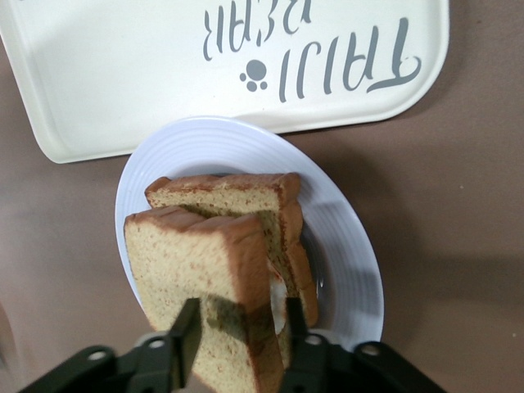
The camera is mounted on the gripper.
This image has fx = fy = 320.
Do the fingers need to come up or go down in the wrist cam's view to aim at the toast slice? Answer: Up.
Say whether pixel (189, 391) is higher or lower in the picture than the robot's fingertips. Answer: Lower.
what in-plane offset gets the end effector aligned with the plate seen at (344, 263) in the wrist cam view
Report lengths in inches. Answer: Right: 2.2 inches, up: 0.9 inches.
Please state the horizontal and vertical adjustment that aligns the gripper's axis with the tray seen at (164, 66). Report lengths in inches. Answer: Left: 2.4 inches, up: 5.8 inches.
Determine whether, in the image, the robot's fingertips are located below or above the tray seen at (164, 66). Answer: Below.
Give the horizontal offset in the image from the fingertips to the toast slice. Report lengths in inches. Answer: Left: 0.5 inches.
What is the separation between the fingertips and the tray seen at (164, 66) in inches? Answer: 7.2 inches.
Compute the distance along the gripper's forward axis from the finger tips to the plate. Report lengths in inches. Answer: 0.5 inches.
